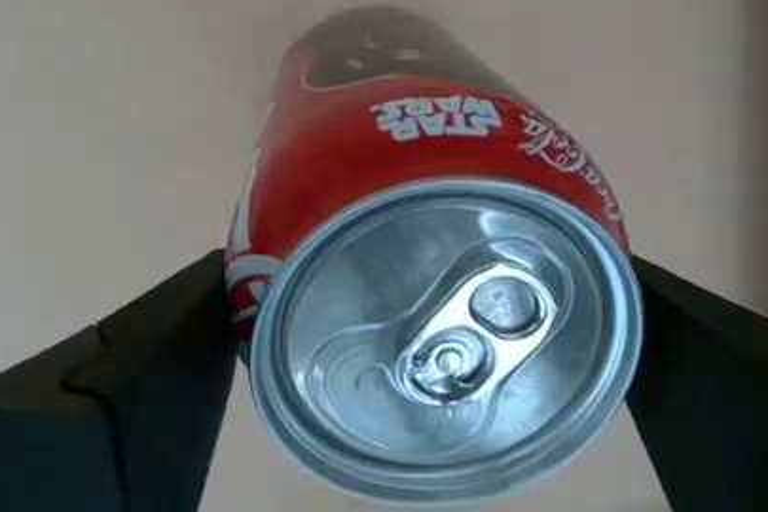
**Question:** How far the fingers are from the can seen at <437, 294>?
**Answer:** It measures 2.9cm.

